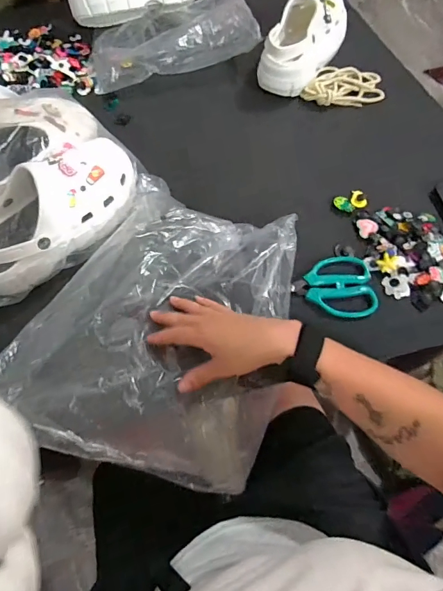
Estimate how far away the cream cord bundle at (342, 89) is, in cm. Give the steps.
Opposite edges: (299, 94), (385, 94)
True size: about 15.5 cm
Size in pixels = 385 - 299 = 86 px
Focal length: about 390 px
Depth = focal length * true size / size in pixels = 390 * 15.5 / 86 = 70.3 cm
